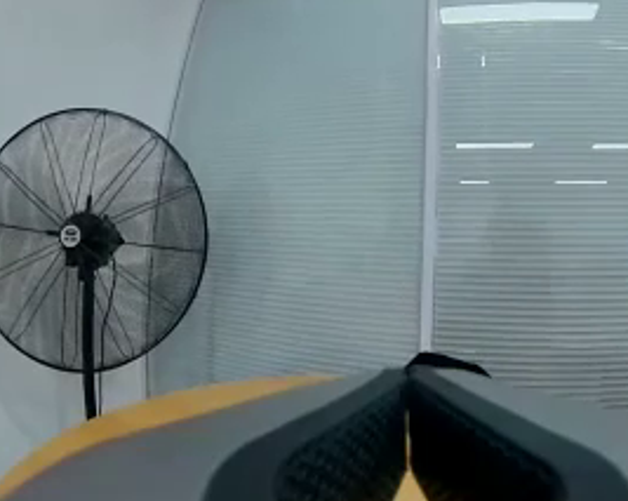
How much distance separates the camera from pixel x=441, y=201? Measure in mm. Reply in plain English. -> Approximately 961 millimetres.
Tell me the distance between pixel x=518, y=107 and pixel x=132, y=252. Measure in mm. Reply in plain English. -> I get 1267 millimetres.
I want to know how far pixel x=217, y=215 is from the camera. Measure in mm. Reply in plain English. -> Close to 1288 millimetres.
